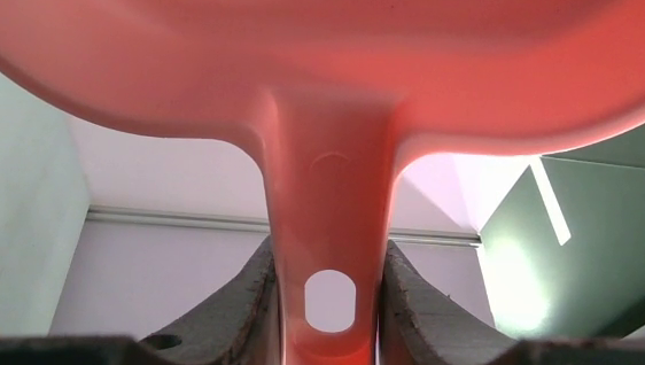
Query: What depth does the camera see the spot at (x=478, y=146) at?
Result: 91 millimeters
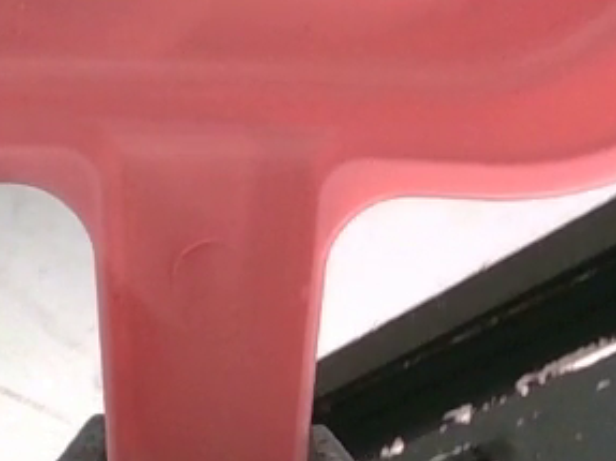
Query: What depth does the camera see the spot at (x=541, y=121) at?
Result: 100 millimeters
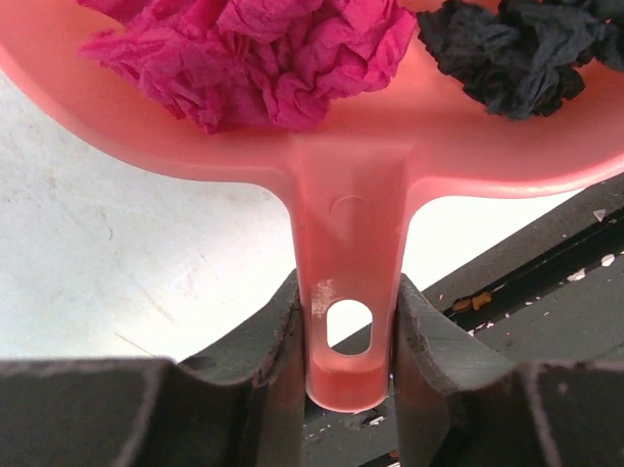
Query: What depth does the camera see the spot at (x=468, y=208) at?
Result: 176 millimeters
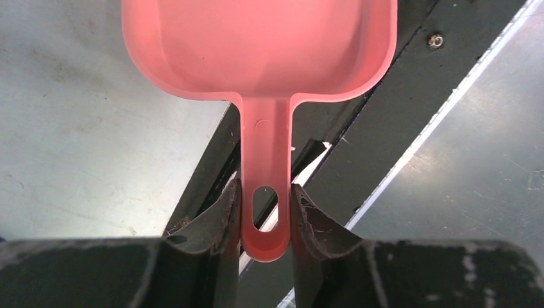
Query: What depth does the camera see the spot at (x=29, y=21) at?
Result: 167 millimeters
